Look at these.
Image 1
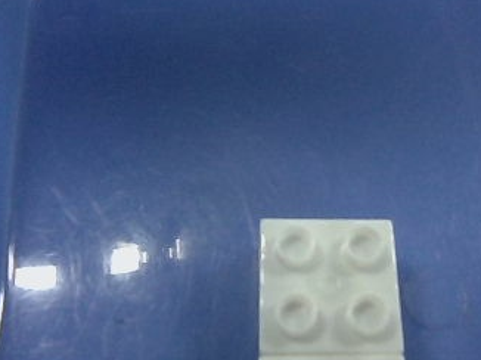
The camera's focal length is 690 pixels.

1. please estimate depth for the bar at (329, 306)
Around 154 millimetres.
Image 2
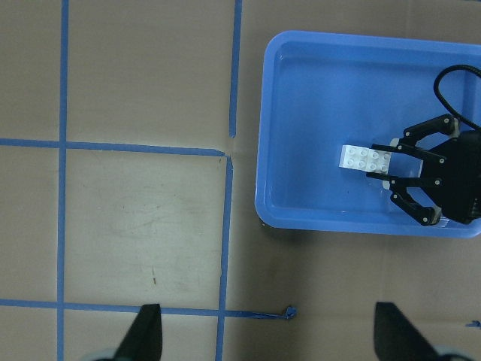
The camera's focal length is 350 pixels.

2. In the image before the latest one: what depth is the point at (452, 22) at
Roughly 215 millimetres from the viewpoint.
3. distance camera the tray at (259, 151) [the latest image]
469 millimetres from the camera.
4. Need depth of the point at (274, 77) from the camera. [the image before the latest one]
Depth: 206 millimetres.
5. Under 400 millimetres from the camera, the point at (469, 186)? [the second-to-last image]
Yes.
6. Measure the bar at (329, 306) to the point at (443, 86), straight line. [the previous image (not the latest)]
Just about 86 millimetres.
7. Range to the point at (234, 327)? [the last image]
I'd estimate 522 millimetres.
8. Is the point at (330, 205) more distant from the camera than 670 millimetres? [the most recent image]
No.
